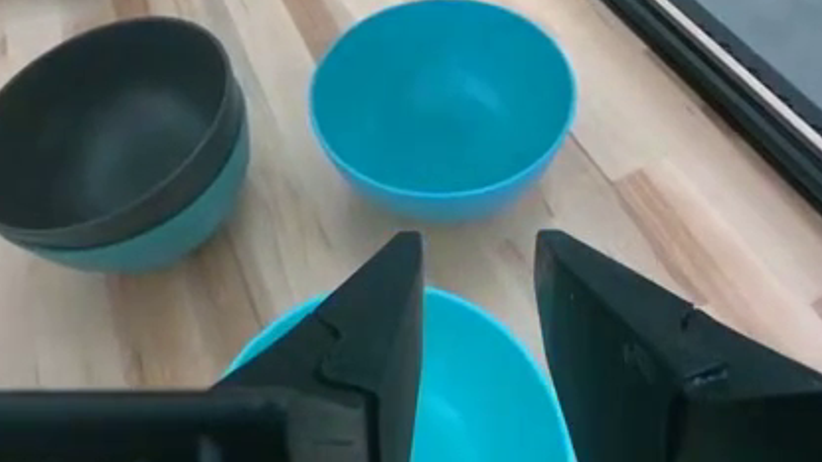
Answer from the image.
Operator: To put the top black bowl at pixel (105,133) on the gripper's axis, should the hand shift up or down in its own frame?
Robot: down
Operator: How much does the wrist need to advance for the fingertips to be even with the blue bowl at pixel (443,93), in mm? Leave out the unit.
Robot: 315
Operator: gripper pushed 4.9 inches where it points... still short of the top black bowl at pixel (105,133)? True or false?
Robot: True
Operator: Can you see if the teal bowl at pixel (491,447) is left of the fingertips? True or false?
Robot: False
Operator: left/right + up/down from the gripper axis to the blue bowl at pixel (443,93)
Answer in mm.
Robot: right by 6, then down by 64
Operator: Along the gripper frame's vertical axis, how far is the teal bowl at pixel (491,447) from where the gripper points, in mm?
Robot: down by 175
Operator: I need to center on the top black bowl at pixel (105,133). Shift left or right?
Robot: left
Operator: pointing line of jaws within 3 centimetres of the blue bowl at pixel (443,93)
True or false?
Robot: False
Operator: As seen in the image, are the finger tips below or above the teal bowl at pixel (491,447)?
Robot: Above
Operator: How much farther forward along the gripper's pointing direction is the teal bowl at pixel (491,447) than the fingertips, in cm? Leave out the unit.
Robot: 12.7
